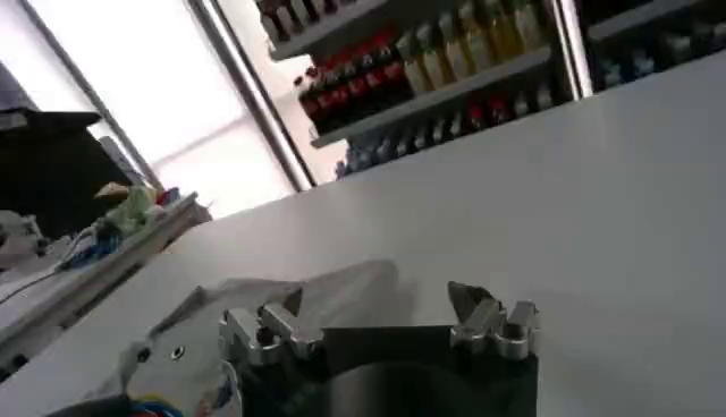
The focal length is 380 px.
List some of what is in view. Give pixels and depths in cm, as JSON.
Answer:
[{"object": "shirt", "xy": [204, 323], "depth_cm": 39.7}]

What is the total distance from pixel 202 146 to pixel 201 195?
0.436 m

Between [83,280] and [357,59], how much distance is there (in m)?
1.082

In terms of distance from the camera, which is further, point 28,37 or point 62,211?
point 28,37

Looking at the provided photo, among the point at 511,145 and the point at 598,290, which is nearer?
the point at 598,290

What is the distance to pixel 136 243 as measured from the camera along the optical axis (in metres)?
1.156

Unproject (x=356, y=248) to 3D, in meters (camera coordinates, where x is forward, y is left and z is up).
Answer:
(0.407, 0.011, -0.035)

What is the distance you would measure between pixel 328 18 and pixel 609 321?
4.299 feet

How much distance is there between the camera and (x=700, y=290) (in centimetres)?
19.4

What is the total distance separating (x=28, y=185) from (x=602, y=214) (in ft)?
5.215

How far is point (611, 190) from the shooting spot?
29.5 cm

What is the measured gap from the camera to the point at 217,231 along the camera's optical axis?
2.424 ft

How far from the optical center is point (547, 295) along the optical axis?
237 millimetres

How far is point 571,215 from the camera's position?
0.960 ft

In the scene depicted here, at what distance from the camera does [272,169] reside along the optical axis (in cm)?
250.8

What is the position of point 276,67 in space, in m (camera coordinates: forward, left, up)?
(2.092, 0.509, 0.829)

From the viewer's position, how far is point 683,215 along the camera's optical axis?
24.1cm

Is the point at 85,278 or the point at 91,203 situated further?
the point at 91,203
